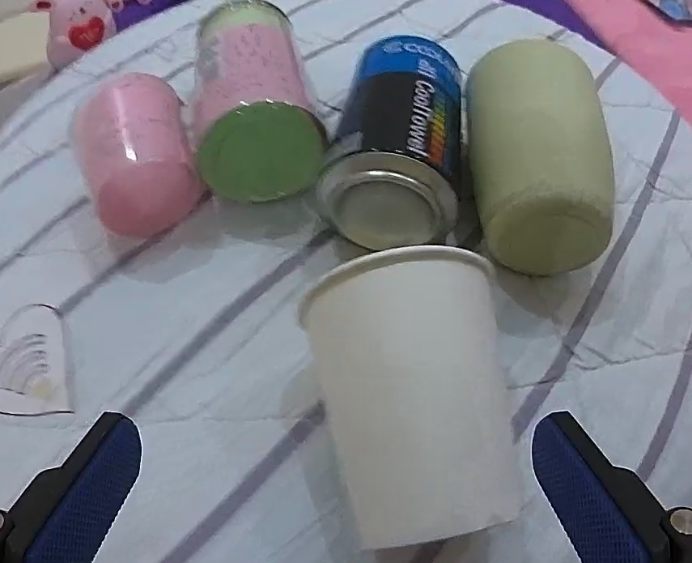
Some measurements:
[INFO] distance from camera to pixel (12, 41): 0.950 metres
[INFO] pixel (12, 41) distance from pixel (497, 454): 1.372 metres
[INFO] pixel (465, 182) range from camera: 0.256 metres
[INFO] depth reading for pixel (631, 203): 0.257 metres
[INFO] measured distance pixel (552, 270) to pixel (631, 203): 0.088 metres
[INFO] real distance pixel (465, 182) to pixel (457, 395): 0.147 metres
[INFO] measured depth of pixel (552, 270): 0.223 metres
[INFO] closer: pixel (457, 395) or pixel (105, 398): pixel (457, 395)
